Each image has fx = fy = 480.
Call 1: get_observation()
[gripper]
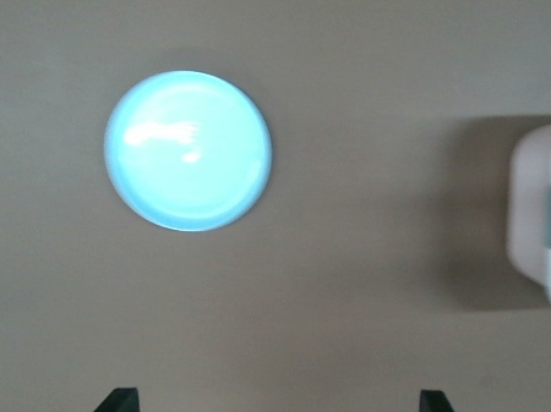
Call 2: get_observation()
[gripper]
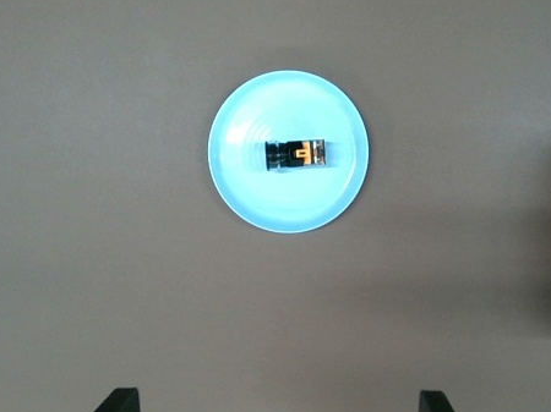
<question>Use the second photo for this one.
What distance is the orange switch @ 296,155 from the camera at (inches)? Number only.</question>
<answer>21.1</answer>
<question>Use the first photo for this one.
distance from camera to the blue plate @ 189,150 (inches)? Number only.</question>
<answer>22.4</answer>
